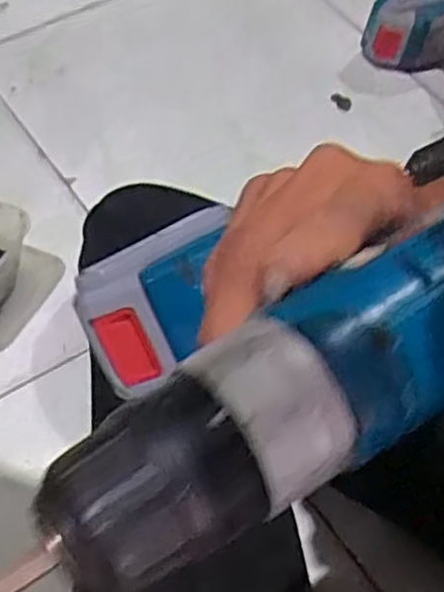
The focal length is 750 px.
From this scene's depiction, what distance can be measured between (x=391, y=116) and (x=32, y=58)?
0.394 meters

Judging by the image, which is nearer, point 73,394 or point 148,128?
point 73,394

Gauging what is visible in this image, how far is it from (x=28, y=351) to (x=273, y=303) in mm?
484

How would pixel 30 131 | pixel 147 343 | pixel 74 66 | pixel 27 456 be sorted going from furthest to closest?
pixel 74 66 → pixel 30 131 → pixel 27 456 → pixel 147 343

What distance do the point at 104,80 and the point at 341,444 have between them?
0.746 metres

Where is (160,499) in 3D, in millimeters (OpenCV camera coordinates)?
(-14, 48, 169)

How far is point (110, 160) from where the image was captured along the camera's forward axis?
792mm

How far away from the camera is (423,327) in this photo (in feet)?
0.628

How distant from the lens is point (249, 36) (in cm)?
91.4

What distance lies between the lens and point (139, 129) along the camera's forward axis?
82.3 cm

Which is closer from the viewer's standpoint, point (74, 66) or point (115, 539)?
point (115, 539)

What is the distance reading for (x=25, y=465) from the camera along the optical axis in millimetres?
583

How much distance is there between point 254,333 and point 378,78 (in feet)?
2.343

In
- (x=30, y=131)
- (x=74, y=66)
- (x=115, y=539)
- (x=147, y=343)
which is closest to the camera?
(x=115, y=539)

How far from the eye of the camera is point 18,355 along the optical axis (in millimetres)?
642

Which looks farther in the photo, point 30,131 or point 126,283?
point 30,131

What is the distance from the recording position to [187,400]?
0.584 feet

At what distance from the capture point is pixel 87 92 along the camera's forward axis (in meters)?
0.844

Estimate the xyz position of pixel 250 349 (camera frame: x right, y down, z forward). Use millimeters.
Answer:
(7, 13, 184)

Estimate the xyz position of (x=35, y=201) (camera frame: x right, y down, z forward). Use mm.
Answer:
(-184, -92, 740)

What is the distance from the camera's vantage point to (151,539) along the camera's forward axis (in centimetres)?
16.8

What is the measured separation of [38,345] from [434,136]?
0.462m

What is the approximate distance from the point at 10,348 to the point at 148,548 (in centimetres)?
50.6
